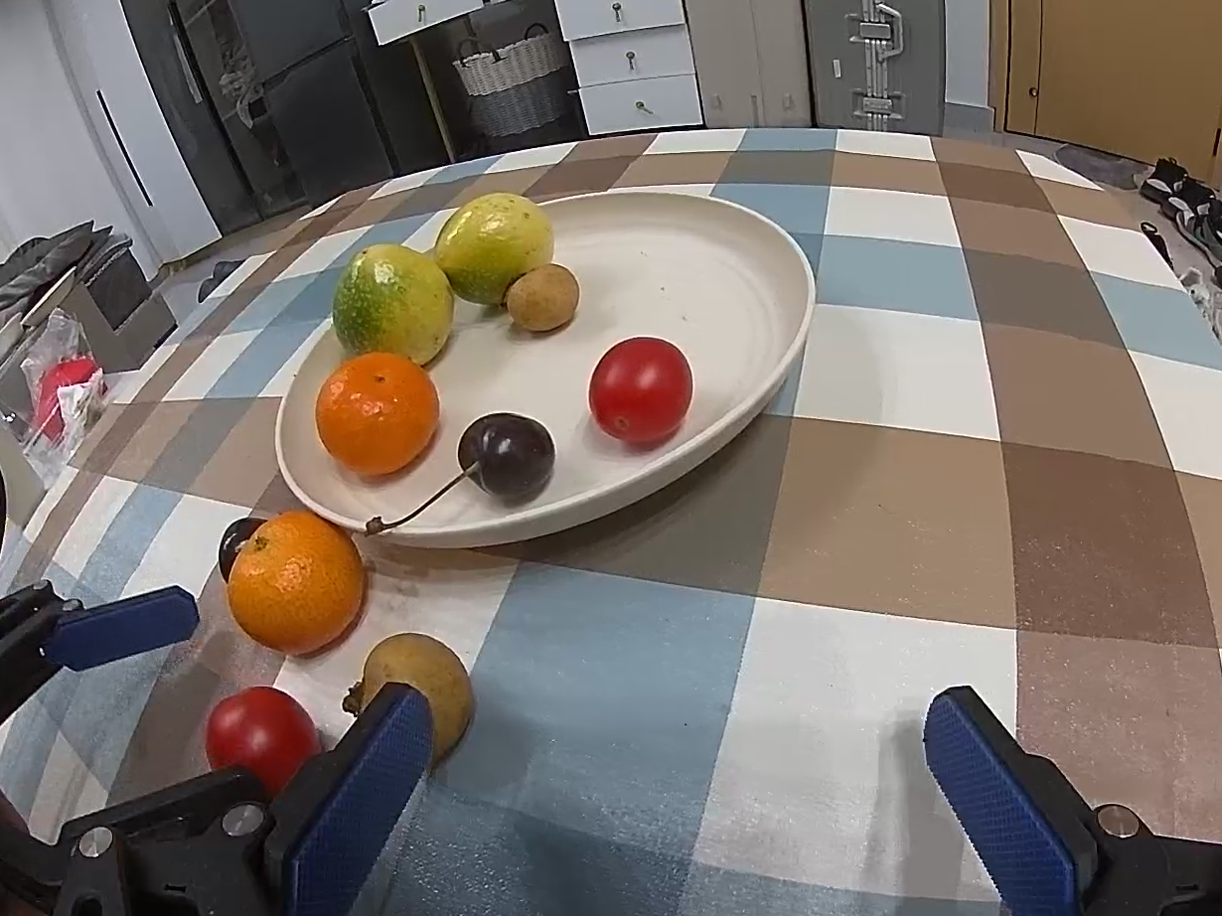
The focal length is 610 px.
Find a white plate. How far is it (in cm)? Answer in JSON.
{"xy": [700, 274], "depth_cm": 23.2}
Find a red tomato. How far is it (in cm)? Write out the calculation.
Location: (640, 390)
Endpoints: (640, 337), (640, 444)
Apparent size = 444 - 337 = 107 px
True size ≈ 3.0 cm
Distance = focal length · true size / apparent size = 610 · 3.0 / 107 = 17.1 cm
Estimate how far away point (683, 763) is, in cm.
12.5
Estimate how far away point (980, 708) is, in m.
0.10
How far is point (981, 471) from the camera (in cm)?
16.0
